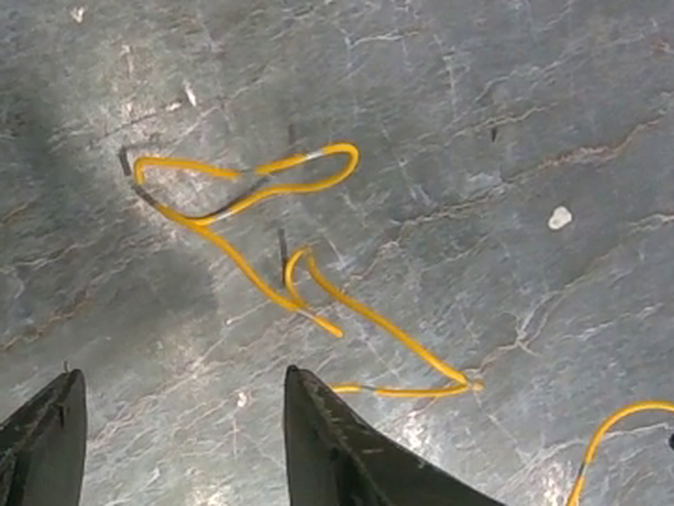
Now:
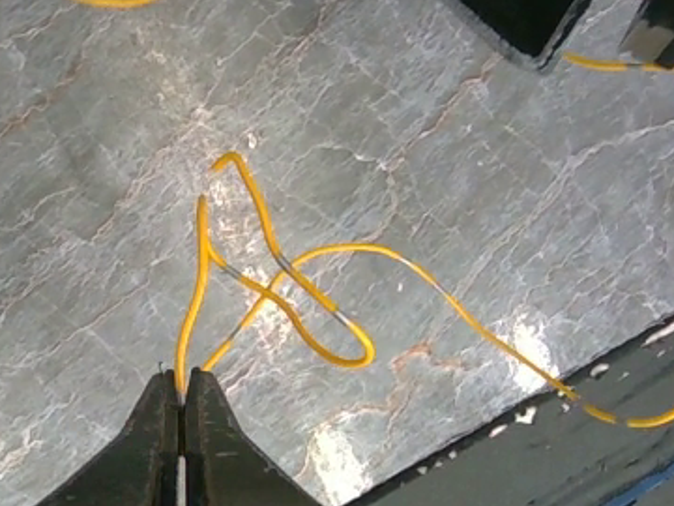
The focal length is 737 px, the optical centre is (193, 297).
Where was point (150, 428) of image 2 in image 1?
on the gripper
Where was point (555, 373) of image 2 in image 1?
out of view
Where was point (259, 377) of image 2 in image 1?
out of view
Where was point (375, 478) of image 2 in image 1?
out of view
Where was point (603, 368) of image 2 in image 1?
out of view
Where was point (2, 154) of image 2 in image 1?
out of view
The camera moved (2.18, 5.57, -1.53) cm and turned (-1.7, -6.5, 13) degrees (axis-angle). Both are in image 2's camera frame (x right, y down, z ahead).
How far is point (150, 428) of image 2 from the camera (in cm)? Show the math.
Same point in image 1: it moves with the camera, so can't triangulate
Depth ≈ 11.2 cm
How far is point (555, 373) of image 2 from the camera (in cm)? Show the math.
Same point in image 1: out of view, so can't triangulate
Depth ≈ 25.1 cm
